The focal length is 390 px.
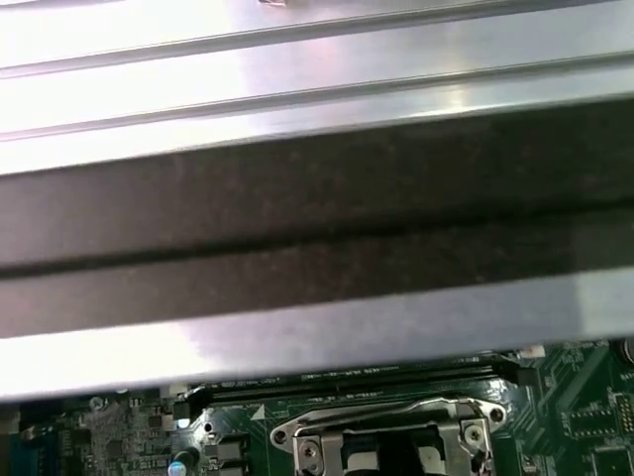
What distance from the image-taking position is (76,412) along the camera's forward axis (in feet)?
0.573

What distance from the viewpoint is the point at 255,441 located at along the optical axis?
0.171 meters

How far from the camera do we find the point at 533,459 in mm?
167

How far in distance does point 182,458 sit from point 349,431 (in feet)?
0.239

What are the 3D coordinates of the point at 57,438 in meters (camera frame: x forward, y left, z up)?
(0.173, 0.116, -0.088)

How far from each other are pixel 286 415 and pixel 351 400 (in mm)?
29

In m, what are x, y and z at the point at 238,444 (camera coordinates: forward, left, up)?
(0.164, 0.033, -0.085)

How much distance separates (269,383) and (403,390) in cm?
5.9

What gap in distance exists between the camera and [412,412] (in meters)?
0.168

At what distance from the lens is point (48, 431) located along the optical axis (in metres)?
0.173

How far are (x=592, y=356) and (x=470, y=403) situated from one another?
2.34 inches

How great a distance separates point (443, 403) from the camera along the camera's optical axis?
0.554ft

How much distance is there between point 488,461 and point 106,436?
6.55 inches

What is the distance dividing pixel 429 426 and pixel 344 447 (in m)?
0.037

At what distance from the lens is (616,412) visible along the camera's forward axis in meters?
0.169

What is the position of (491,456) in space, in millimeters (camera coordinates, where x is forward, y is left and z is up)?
(163, -73, -90)

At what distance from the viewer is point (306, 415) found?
0.171 metres

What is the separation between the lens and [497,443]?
0.551 ft
